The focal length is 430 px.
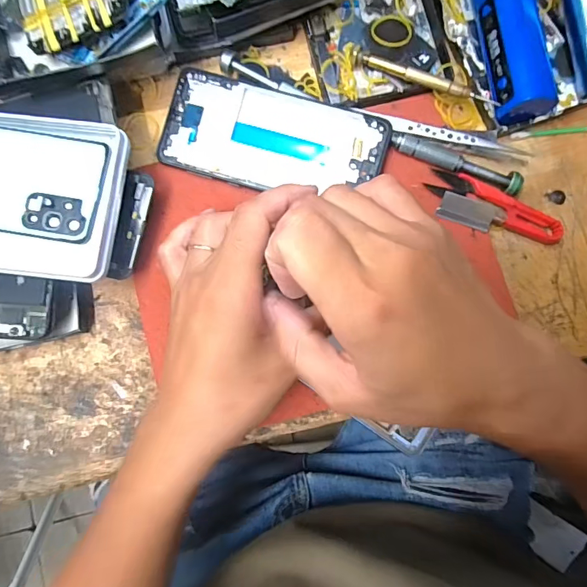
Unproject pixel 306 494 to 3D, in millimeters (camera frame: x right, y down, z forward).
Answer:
(13, 201, 434)

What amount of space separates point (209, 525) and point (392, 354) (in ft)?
1.172

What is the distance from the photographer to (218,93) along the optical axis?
12.37 inches

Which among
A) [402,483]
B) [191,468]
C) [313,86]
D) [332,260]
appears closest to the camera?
[332,260]

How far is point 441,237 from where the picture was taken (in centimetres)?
20.2

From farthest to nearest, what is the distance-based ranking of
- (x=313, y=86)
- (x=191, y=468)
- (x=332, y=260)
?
(x=313, y=86) > (x=191, y=468) > (x=332, y=260)

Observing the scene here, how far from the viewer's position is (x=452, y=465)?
16.20 inches

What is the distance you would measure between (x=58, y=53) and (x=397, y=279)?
25.5cm

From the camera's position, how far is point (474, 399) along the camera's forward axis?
0.192 metres

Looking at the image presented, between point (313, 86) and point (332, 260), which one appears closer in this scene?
point (332, 260)

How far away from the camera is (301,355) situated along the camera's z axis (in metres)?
0.209

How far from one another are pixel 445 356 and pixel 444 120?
0.213 m

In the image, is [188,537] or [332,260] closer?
[332,260]

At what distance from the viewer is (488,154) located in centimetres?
31.9

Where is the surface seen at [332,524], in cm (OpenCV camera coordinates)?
(3.4, 20.0, 37.6)

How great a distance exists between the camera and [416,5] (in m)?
0.335

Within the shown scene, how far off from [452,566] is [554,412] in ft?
0.623

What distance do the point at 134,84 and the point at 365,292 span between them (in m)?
0.266

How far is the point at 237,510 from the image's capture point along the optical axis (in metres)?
0.435

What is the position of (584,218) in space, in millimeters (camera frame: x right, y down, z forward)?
(215, -55, 320)

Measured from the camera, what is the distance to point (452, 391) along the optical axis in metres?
0.190

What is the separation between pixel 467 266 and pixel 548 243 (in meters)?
0.151

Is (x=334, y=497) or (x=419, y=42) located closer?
(x=419, y=42)
